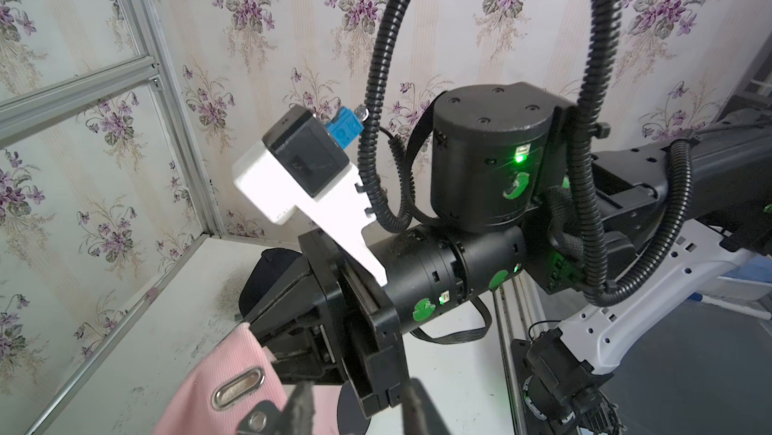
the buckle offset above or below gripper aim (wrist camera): 0.054 metres down
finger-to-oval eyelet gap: 0.083 metres
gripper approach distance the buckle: 0.025 metres
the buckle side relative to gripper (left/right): Left
